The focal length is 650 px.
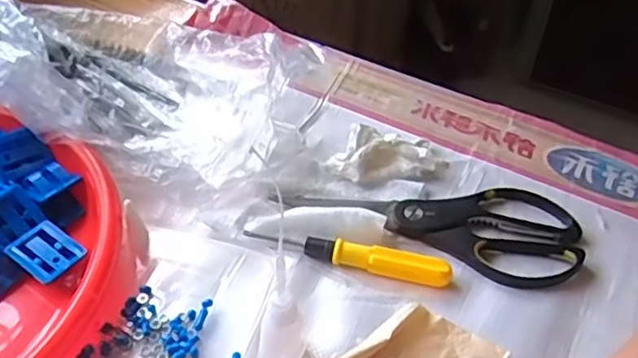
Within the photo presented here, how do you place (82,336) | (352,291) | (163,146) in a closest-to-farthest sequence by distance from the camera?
1. (82,336)
2. (352,291)
3. (163,146)

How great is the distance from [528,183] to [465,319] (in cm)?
14.4

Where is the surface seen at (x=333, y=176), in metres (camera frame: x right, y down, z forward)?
(0.011, -0.002, 0.511)

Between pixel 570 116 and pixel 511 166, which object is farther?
pixel 570 116

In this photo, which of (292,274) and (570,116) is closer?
(292,274)

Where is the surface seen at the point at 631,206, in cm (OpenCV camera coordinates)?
(24.6, 2.1, 51.2)

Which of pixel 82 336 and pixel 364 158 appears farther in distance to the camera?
pixel 364 158

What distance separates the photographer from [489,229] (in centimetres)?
47.7

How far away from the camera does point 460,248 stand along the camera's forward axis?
1.522ft

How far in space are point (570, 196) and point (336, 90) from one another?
0.220 meters

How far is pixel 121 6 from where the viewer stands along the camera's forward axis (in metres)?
0.717

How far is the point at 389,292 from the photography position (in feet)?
1.450

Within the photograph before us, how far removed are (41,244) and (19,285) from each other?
30 mm

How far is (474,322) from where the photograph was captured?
427mm

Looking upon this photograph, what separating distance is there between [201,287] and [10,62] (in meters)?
0.195

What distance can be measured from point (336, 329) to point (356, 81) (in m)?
0.268

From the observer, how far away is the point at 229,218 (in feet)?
1.557

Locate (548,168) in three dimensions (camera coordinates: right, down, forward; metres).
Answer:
(0.191, -0.009, 0.539)

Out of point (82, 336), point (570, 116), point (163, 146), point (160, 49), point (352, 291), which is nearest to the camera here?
point (82, 336)

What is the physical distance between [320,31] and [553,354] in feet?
4.010

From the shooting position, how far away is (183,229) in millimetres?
471

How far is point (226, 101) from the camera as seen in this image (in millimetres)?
531

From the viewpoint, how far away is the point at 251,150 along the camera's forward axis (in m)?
0.489
